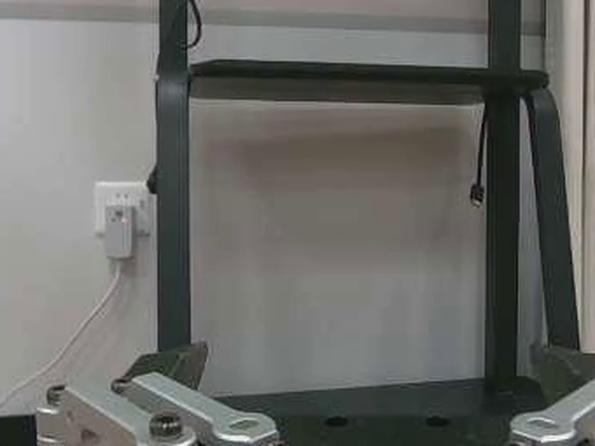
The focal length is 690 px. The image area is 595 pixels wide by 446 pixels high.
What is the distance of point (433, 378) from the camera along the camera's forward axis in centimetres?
120.3

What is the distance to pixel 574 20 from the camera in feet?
3.408

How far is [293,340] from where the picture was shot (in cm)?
116.6

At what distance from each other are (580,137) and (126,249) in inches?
28.94

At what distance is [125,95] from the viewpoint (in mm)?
1096

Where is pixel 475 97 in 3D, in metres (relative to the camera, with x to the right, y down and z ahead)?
(0.267, -0.189, 1.008)

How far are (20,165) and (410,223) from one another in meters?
0.639

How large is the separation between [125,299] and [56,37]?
0.427 metres

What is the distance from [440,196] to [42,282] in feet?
2.190

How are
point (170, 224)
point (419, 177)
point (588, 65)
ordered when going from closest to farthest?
point (170, 224), point (588, 65), point (419, 177)

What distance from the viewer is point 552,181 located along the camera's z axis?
0.930m

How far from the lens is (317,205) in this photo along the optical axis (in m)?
1.151

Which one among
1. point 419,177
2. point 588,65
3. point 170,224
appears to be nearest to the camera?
point 170,224

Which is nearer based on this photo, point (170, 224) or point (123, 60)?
point (170, 224)

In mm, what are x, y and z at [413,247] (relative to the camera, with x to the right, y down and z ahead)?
(202, 42, 1180)

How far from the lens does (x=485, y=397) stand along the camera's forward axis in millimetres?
1096

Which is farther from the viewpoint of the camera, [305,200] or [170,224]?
[305,200]

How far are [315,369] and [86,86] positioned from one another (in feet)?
1.959

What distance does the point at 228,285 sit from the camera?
1144 mm

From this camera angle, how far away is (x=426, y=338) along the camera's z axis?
1197mm

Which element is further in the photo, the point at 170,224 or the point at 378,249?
the point at 378,249

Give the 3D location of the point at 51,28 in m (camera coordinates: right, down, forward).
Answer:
(-0.381, -0.303, 1.072)

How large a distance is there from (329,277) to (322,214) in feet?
0.355
